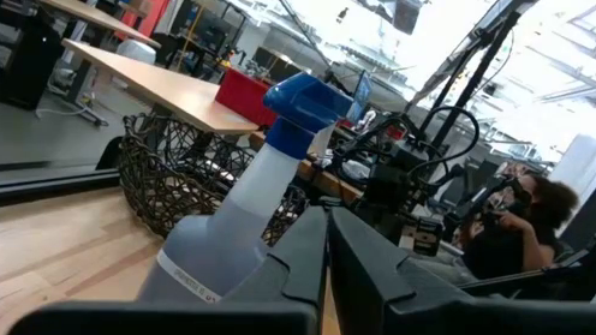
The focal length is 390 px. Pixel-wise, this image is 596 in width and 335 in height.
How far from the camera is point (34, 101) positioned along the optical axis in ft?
10.183

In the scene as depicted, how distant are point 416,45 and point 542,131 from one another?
1.964 metres

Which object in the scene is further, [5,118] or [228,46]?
[228,46]

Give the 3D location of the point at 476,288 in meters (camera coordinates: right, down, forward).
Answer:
(0.325, 0.221, 0.713)

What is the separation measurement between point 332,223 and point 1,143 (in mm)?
2969

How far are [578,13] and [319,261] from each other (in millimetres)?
4921

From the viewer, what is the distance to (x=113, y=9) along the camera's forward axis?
14.511ft

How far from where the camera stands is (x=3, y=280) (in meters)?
0.335

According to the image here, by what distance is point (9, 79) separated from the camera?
2992mm

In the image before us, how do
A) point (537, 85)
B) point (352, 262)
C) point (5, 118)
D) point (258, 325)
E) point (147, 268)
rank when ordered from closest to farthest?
point (258, 325), point (352, 262), point (147, 268), point (5, 118), point (537, 85)

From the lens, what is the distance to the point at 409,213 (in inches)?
22.68

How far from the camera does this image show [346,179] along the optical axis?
194.3cm

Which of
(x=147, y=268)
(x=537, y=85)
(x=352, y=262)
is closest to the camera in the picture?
(x=352, y=262)

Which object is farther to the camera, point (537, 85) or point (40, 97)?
point (537, 85)

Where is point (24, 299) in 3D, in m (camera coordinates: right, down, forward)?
(-0.234, 0.113, 0.330)

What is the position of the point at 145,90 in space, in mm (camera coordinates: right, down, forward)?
(-609, -308, 1543)

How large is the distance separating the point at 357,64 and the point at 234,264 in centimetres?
539.0

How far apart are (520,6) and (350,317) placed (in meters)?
3.297

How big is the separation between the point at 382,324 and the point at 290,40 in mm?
5687

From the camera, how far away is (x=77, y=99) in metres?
3.522

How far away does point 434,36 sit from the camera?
5.131 meters

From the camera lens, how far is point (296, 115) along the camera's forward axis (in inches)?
11.19

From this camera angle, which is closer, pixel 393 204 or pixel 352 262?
pixel 352 262
